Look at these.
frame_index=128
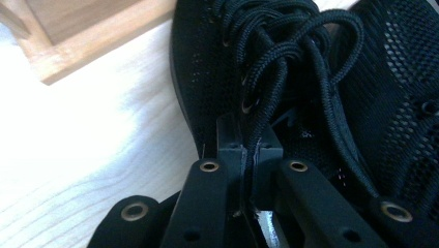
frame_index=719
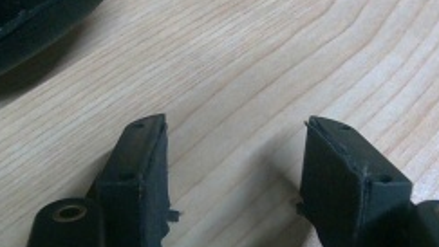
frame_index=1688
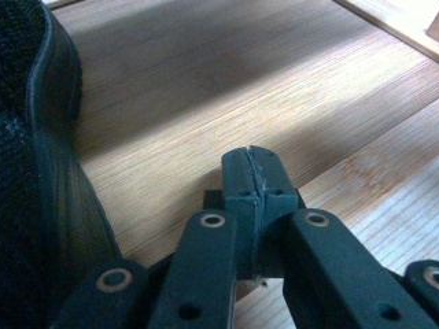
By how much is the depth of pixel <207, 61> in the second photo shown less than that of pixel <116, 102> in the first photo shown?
46 mm
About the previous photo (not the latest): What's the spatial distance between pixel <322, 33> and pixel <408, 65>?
Approximately 31 mm
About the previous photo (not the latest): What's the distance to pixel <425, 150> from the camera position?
Approximately 121 mm
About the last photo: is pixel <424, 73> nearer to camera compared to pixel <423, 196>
No
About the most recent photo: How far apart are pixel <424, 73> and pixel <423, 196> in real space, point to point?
Approximately 75 mm
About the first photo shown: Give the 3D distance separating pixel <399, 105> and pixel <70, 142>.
Approximately 221 mm
